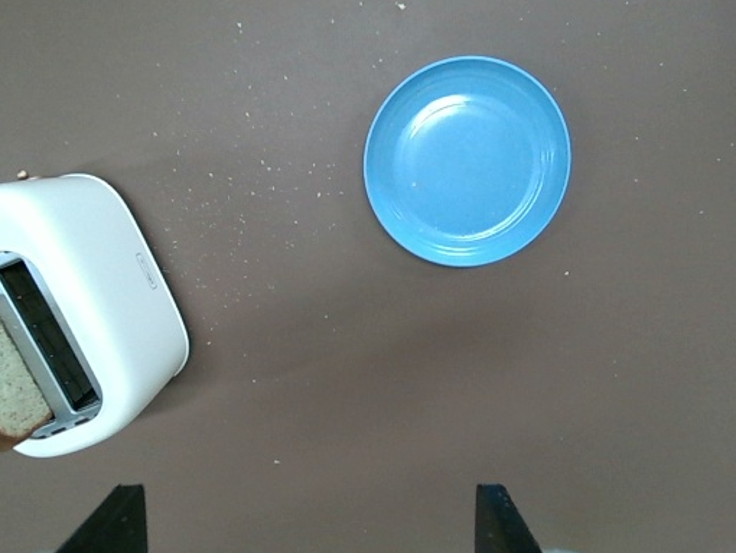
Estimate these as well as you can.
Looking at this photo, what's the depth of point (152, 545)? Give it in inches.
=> 26 inches
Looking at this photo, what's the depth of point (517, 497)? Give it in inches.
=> 25 inches
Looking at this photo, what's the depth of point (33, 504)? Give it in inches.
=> 25 inches
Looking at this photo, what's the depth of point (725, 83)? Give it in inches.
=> 22 inches
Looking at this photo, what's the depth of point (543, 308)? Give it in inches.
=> 23 inches
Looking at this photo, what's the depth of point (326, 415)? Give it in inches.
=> 24 inches
